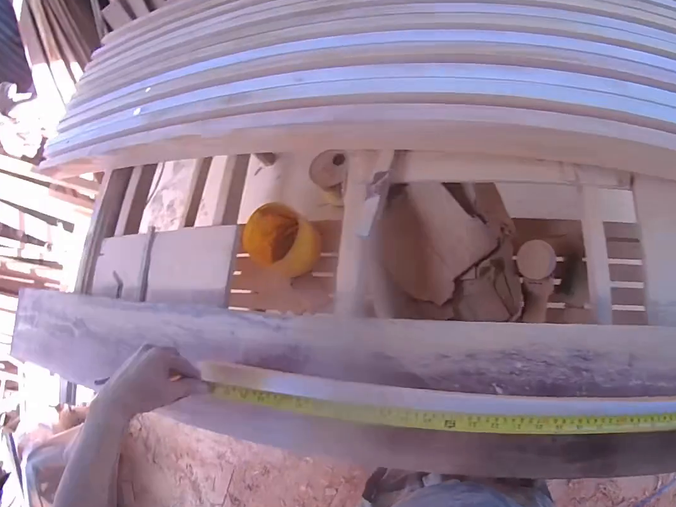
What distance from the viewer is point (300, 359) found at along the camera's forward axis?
0.595 metres

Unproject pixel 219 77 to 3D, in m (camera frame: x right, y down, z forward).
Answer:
(-0.253, -0.373, 0.739)

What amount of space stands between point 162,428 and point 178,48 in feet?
5.131

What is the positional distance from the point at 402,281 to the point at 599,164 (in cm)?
53.3

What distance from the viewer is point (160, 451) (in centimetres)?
152.7

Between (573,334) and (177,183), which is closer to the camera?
(573,334)

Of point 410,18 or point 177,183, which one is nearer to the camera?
point 410,18

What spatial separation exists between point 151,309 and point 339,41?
0.620 m

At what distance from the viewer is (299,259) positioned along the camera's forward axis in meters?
1.021

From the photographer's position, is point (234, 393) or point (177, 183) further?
point (177, 183)

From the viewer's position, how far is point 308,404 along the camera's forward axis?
43.9 cm

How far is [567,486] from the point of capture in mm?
967

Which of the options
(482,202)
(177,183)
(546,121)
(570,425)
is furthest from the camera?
(177,183)

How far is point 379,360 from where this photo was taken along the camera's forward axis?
0.548 metres

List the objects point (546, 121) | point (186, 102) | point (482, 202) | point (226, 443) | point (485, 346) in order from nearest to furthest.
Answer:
point (485, 346) → point (546, 121) → point (186, 102) → point (482, 202) → point (226, 443)

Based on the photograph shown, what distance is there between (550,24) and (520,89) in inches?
5.33

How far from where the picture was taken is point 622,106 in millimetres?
498

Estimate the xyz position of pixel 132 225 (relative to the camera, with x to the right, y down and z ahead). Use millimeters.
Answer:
(-544, -82, 932)

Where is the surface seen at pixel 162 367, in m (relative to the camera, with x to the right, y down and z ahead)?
(-0.216, 0.134, 0.428)

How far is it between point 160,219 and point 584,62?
78.66 inches

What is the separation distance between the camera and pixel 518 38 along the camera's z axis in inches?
19.46

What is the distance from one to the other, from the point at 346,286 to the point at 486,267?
15.70 inches

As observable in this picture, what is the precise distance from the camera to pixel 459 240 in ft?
2.984
